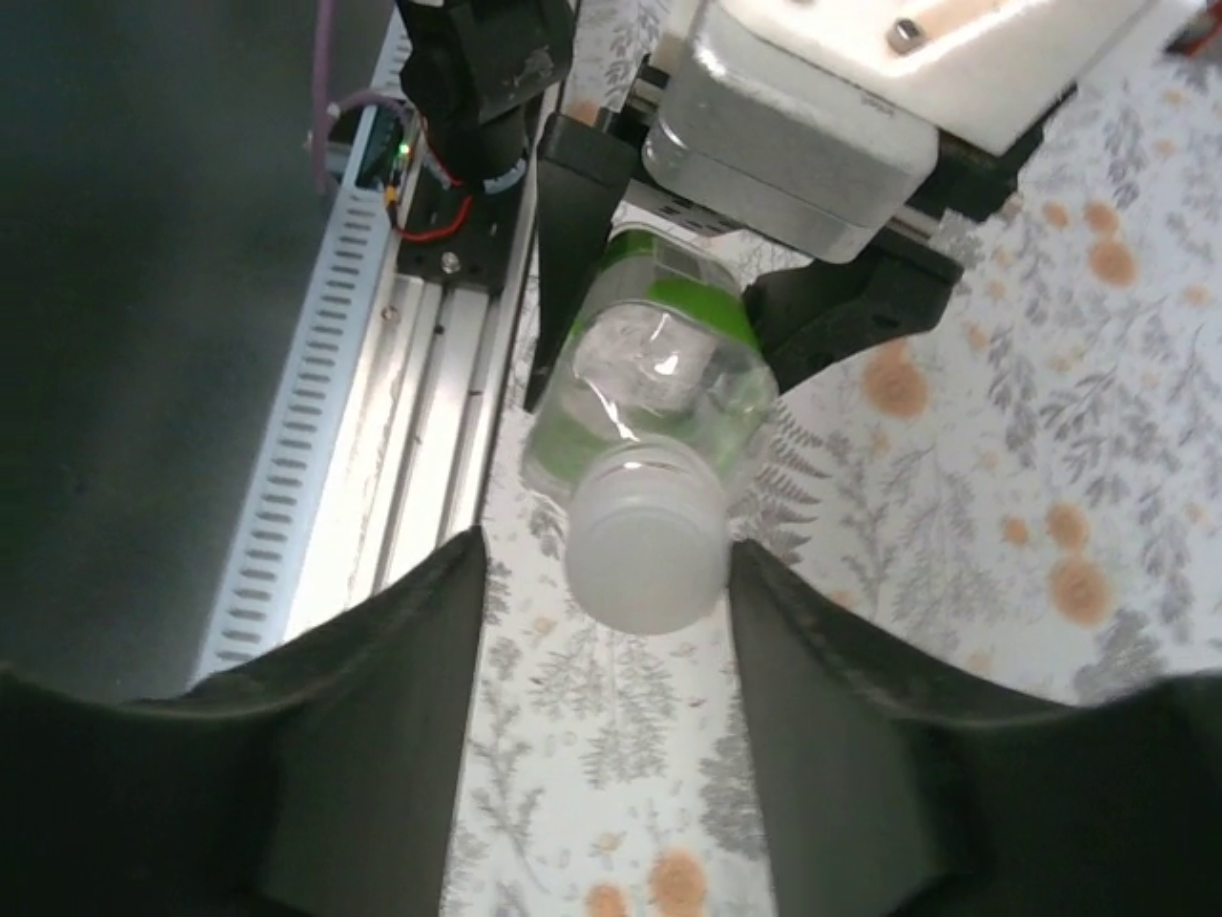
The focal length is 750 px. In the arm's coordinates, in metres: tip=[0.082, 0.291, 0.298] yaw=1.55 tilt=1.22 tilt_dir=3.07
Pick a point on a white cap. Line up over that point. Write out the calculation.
White cap: at (646, 554)
Going straight down, the gripper lands at: (605, 552)
Gap right in the picture: about 0.007 m
Gap up in the picture: about -0.002 m
Picture right, in the arm's axes = (cos(yaw), sin(yaw)) = (cos(1.55), sin(1.55)) = (0.021, 1.000)
Picture up, in the arm's axes = (-sin(yaw), cos(yaw)) = (-1.000, 0.021)
Move = gap right * picture right + gap up * picture up = 0.007 * (0.021, 1.000) + (-0.002) * (-1.000, 0.021) = (0.002, 0.007) m
New position = tip + move = (0.082, 0.291) + (0.002, 0.007) = (0.084, 0.298) m
Length of the move = sqrt(0.002^2 + 0.007^2) = 0.007 m
Lined up before moving (within 0.02 m)? 0.007 < 0.02, so yes
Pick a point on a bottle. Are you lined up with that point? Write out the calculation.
Bottle: at (646, 440)
Going straight down, the gripper lands at: (605, 552)
Gap right in the picture: about 0.008 m
Gap up in the picture: about 0.024 m
Picture right, in the arm's axes = (cos(yaw), sin(yaw)) = (cos(1.55), sin(1.55)) = (0.021, 1.000)
Picture up, in the arm's axes = (-sin(yaw), cos(yaw)) = (-1.000, 0.021)
Move = gap right * picture right + gap up * picture up = 0.008 * (0.021, 1.000) + 0.024 * (-1.000, 0.021) = (-0.024, 0.009) m
New position = tip + move = (0.082, 0.291) + (-0.024, 0.009) = (0.058, 0.300) m
Length of the move = sqrt((-0.024)^2 + 0.009^2) = 0.026 m
Lined up (within 0.02 m)? 0.026 >= 0.02, so no
